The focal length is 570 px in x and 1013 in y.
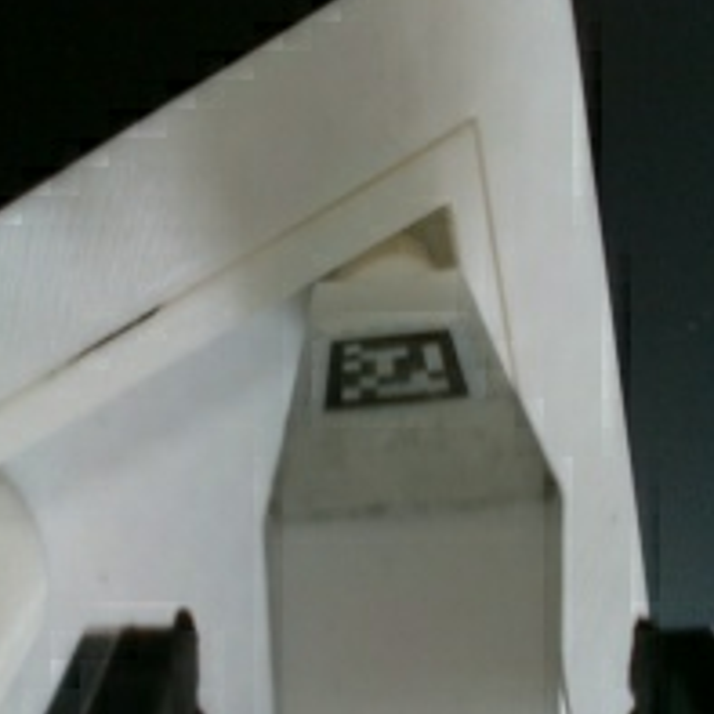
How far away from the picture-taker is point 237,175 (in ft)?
0.375

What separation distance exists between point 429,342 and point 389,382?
0.036ft

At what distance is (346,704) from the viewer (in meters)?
0.064

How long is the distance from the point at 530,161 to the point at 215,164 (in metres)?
0.062

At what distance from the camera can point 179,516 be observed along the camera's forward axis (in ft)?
0.504

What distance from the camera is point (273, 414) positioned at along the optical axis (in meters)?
0.148

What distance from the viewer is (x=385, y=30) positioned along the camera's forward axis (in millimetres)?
109

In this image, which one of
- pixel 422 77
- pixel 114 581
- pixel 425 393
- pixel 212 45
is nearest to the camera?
pixel 425 393

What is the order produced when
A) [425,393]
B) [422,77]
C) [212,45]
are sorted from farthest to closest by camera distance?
[212,45] → [422,77] → [425,393]

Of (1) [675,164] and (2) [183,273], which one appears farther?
(1) [675,164]

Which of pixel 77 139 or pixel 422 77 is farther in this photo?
pixel 77 139

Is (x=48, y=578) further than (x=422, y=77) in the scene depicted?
Yes

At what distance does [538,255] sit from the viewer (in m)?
0.115

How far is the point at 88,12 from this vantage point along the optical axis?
0.447 ft

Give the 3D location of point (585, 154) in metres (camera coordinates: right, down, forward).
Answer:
(0.045, -0.022, 0.111)

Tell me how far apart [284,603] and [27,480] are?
0.388ft

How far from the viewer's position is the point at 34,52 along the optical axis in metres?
0.138

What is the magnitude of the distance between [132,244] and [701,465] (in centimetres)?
14.6

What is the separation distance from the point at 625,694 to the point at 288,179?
10.1cm

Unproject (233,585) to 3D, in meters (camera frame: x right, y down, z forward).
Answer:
(-0.033, 0.035, 0.157)

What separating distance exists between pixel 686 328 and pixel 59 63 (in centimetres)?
15.9

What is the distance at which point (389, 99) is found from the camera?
0.111 m

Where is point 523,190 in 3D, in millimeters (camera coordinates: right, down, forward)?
(33, -19, 113)
